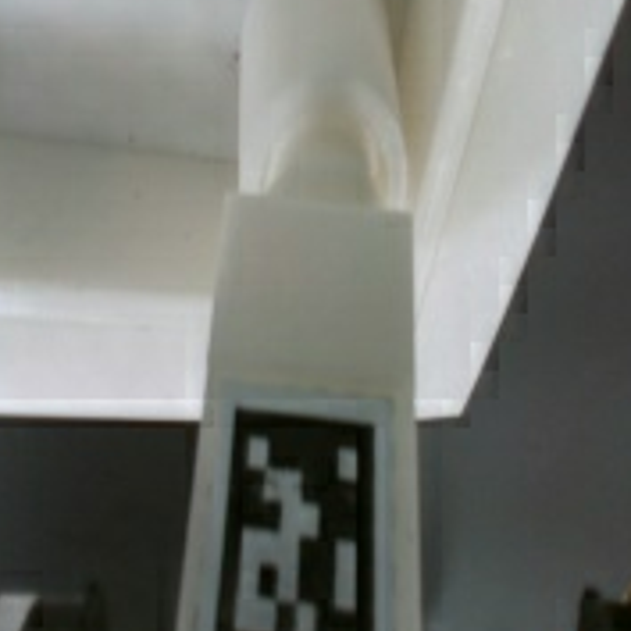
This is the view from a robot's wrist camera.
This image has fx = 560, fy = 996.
Question: Judging from the image, how far is the surface at (98,408) from the surface at (112,26) (inches)? Reply in plain English.
Answer: It comes to 2.0 inches.

Question: I'd like the distance from the camera to the surface at (98,408). (in inches) Reply in plain English.
Answer: I'd say 5.4 inches.

Question: If I'm looking through this camera, how far away is the surface at (286,8) (inches)? Reply in plain English.
Answer: 4.3 inches, roughly.

Question: Tell me if the surface at (133,272) is nearer to the camera than 8 inches. Write 1 for yes and 0 for no.
Answer: 1

Question: I want to know how far the surface at (112,26) is from the camera. (in inches) Reply in plain English.
Answer: That's 4.8 inches.

Question: Compare the depth of the surface at (301,311) and the surface at (532,529). Which is farther? Reply in plain English.
Answer: The surface at (532,529), I'd say.

